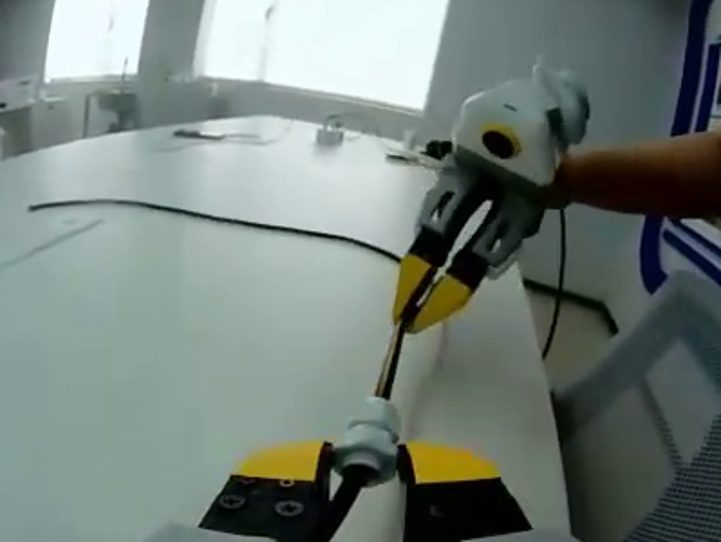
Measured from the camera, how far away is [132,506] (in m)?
0.149

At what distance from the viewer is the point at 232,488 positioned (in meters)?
0.076

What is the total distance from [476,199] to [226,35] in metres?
2.856

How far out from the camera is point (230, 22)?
226.5 centimetres

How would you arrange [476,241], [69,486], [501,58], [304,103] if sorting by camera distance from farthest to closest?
[304,103] > [501,58] > [476,241] > [69,486]

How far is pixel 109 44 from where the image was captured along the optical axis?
2521mm

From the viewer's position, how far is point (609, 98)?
174.1cm

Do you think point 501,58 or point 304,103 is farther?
point 304,103

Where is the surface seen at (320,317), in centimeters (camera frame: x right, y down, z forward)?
(-3.7, 4.3, 35.2)

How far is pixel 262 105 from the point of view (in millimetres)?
2424

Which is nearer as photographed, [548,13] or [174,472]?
[174,472]

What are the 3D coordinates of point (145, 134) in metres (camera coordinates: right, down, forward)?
(-0.695, -0.441, 1.042)

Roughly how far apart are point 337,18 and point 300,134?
130.0cm

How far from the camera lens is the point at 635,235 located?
1969 millimetres

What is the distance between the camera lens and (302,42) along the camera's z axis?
2.214 m

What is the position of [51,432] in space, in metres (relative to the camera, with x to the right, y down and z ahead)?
(-0.196, 0.102, 0.167)

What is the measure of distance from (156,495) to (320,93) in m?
2.498

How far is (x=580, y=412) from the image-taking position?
279 millimetres

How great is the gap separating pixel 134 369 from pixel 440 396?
0.767ft

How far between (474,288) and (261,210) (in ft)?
1.361

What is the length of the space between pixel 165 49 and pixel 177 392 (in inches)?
126.10

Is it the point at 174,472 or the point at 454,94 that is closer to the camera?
the point at 174,472

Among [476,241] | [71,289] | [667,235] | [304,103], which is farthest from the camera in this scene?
[304,103]
